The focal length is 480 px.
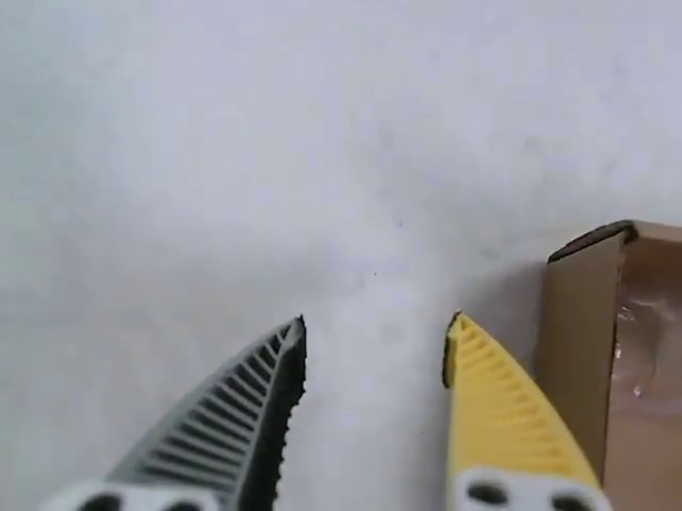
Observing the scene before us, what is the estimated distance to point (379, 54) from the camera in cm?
20.6

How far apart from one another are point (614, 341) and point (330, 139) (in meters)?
0.124

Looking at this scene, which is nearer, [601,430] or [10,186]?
[601,430]

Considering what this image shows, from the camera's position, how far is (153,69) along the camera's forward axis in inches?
7.94

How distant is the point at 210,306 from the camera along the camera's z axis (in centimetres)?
17.8

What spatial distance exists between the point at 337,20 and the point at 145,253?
0.127 meters

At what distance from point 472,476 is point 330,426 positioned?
0.320 ft

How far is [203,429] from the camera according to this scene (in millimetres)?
91

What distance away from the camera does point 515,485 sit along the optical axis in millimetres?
78

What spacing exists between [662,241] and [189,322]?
0.154 metres

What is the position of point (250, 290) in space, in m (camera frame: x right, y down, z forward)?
(-0.034, 0.013, 0.181)

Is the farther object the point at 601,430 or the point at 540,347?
the point at 540,347

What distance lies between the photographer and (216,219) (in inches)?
7.33

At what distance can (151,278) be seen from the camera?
180 mm

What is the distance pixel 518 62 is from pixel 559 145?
0.134 feet

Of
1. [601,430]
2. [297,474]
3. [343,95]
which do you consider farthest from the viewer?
[343,95]

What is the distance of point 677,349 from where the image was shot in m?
0.177

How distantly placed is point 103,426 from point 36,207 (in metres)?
0.087

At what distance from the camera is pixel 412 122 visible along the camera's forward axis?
0.655 feet

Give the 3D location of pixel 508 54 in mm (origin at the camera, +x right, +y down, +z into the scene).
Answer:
(72, -87, 208)

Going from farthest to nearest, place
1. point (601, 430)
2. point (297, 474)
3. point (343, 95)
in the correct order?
point (343, 95) → point (297, 474) → point (601, 430)

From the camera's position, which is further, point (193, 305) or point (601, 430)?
point (193, 305)

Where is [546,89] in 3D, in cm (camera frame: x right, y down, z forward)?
(8.7, -7.1, 20.6)
